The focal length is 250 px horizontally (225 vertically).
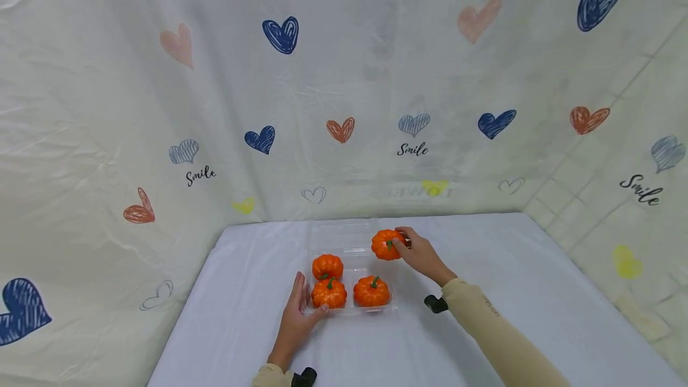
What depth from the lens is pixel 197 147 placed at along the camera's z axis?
62.6cm

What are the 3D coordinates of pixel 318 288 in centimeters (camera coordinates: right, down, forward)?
(-4.0, 24.8, 59.1)

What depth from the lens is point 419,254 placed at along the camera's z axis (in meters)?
0.530

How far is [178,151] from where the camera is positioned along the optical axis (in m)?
0.599

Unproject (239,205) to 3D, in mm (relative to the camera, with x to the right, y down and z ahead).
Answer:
(-304, 43, 794)

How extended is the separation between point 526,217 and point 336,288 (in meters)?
0.670

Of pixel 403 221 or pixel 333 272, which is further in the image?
pixel 403 221

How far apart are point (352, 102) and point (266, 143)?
9.99 inches

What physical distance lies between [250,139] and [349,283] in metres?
0.488

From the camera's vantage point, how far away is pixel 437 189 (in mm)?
818

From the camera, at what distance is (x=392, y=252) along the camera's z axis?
57.5 cm

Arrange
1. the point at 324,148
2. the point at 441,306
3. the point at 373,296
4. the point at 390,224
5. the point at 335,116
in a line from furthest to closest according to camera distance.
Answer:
the point at 390,224
the point at 324,148
the point at 335,116
the point at 373,296
the point at 441,306

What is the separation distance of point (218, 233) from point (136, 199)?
0.395 metres

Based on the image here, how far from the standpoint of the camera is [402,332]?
0.557 m

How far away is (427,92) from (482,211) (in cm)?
51.2

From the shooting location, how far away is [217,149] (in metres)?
0.655

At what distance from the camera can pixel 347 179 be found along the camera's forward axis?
80.3cm

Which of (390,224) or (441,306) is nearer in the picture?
(441,306)

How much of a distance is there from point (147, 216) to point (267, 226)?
1.291ft

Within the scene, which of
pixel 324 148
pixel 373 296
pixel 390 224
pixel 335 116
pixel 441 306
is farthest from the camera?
pixel 390 224

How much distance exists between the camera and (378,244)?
605 mm

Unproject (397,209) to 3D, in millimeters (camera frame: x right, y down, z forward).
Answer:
(216, 63, 886)

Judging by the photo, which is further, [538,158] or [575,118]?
[538,158]
